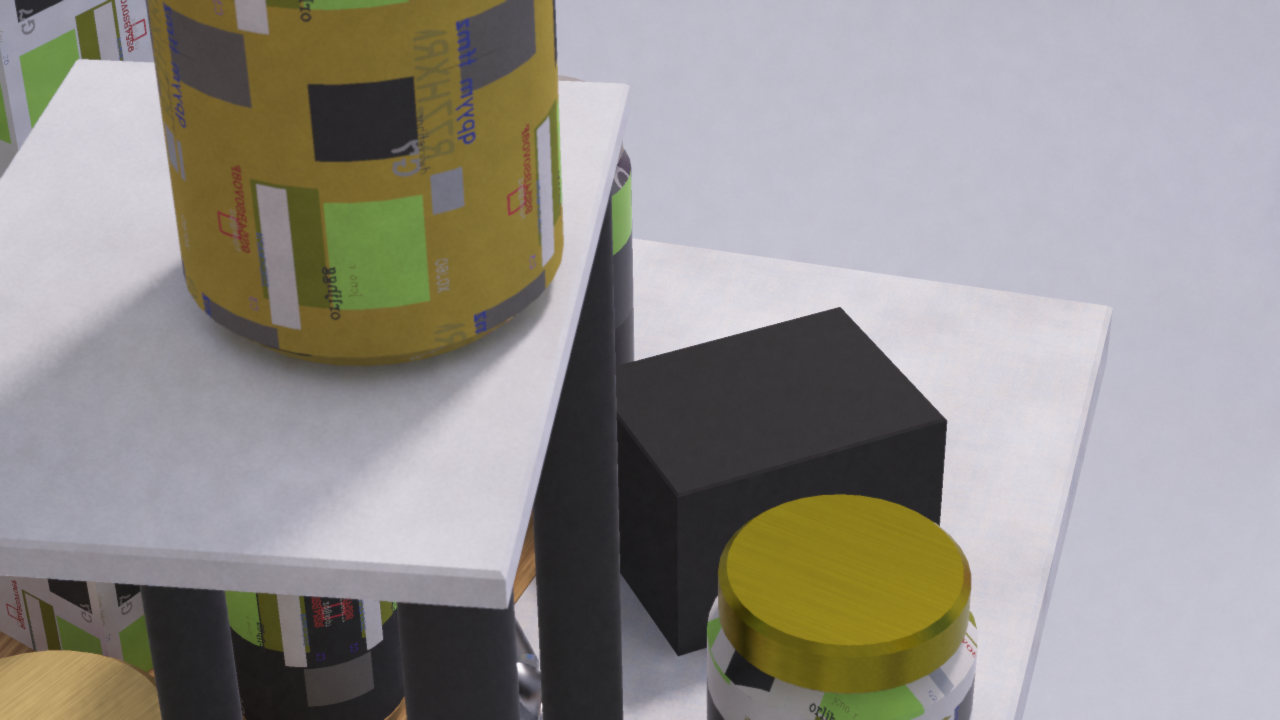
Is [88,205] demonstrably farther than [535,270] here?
Yes

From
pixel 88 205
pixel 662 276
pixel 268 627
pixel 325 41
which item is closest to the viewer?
pixel 325 41

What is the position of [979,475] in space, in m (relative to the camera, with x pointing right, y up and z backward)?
(0.116, -0.039, -0.852)

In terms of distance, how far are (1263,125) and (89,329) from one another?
2.554 metres

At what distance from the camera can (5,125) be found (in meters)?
0.653

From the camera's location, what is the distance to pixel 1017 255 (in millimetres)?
2640

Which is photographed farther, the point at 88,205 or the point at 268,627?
the point at 268,627

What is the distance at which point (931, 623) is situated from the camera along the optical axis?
1.902 feet

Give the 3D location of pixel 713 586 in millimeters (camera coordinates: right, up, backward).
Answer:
(23, -70, -767)

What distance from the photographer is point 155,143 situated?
1.682 feet

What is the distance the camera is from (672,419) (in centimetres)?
77.3

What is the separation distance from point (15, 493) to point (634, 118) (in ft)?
8.197

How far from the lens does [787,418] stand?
2.533ft

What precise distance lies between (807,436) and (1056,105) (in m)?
2.210

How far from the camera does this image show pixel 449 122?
1.366 ft

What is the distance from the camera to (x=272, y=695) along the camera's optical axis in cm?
73.2

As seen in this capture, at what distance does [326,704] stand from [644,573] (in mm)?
114
